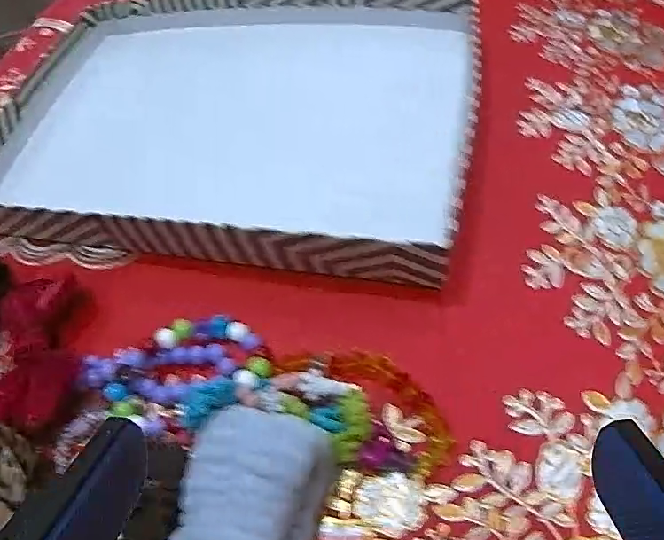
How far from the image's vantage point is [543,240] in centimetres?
26.8

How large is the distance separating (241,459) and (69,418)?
0.105 meters

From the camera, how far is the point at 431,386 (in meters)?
0.235

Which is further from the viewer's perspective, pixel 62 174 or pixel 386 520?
pixel 62 174

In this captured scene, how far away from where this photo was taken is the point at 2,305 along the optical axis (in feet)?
0.899

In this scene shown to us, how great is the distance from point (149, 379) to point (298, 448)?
90 millimetres

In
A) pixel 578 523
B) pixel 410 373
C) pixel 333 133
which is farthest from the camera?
pixel 333 133

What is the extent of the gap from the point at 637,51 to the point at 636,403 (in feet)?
0.929

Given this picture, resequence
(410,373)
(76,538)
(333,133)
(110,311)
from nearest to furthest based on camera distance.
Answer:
(76,538)
(410,373)
(110,311)
(333,133)

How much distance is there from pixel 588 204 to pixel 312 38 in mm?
233

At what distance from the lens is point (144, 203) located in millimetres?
313

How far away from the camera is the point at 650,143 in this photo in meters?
0.296

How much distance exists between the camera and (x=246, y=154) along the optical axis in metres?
0.323

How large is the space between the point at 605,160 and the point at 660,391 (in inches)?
5.75

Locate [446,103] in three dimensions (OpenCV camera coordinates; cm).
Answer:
(7.1, -10.5, 32.7)

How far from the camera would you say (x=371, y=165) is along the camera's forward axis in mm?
304

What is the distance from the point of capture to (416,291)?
0.262m

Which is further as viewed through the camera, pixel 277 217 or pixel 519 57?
pixel 519 57

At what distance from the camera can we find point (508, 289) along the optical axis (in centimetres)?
25.5

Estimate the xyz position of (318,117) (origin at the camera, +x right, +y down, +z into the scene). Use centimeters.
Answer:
(-0.9, -9.5, 33.2)

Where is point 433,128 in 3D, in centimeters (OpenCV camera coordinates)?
(6.1, -8.5, 31.6)

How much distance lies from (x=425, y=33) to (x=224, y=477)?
328 millimetres

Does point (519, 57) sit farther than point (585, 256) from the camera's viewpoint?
Yes
